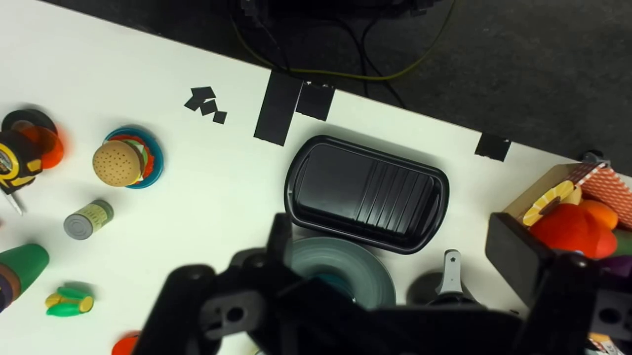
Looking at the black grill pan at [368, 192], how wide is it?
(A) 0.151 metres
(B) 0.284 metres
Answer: (A) 0.151 metres
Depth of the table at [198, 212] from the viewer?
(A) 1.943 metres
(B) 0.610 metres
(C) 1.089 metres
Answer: (B) 0.610 metres
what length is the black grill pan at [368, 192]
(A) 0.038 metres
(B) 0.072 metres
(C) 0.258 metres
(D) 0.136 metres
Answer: (C) 0.258 metres
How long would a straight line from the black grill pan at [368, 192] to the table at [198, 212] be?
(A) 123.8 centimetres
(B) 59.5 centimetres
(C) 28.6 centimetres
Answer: (C) 28.6 centimetres
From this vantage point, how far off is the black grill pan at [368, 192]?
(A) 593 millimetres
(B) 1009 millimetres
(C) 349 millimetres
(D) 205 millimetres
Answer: (A) 593 millimetres
